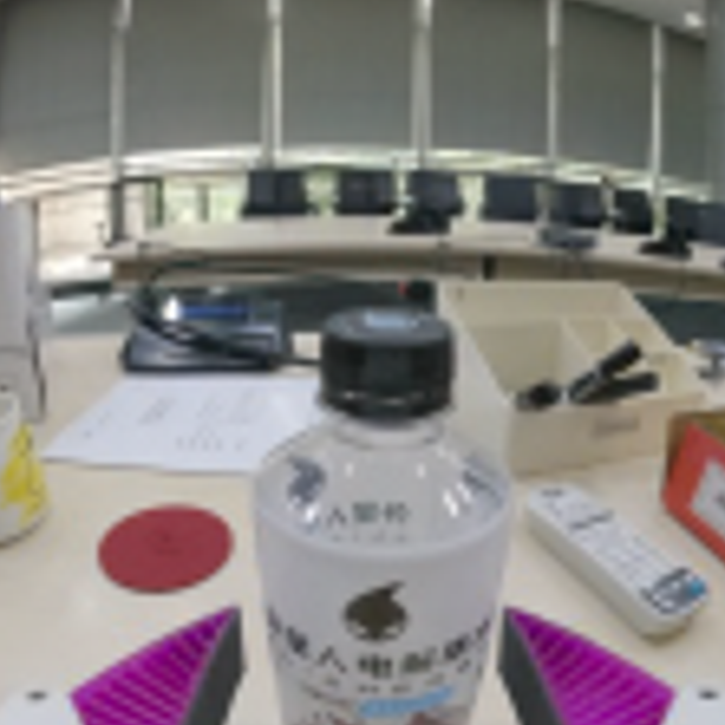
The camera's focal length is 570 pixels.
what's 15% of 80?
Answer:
15% of 80 is 12.
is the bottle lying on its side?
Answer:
No, it's upright
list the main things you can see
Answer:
Bottle, red disc, remote, paper, divided box, black chairs, tables
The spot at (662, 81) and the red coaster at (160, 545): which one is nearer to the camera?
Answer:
The red coaster at (160, 545).
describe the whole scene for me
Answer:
It looks like a meeting room with a light-colored table up close and a row of black chairs by shaded windows at the back. A clear bottle with a black cap stands in front of the gripper, with a red disc, a sheet of paper, a white remote and a divided box around it.
